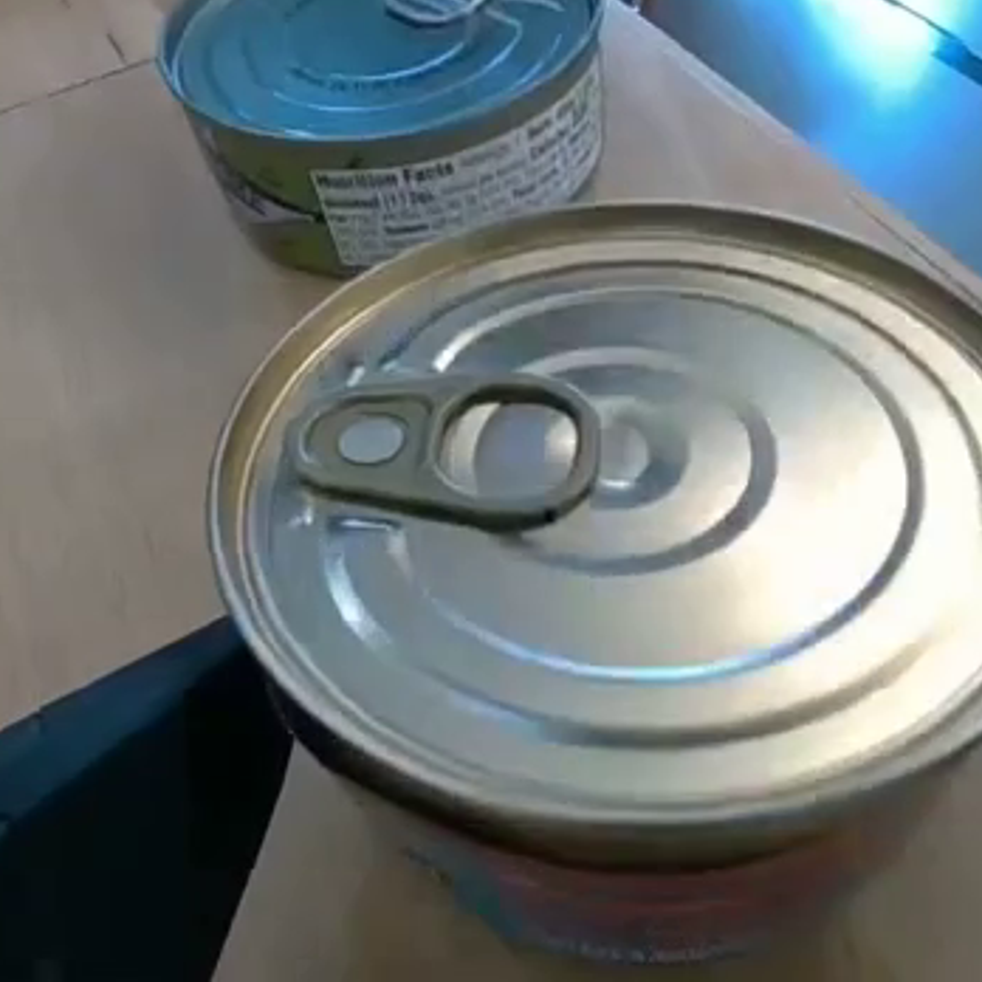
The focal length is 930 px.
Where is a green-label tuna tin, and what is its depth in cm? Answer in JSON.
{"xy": [385, 88], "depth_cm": 16.3}
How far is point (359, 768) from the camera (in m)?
0.072
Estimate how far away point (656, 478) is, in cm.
8.5
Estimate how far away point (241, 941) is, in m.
0.115
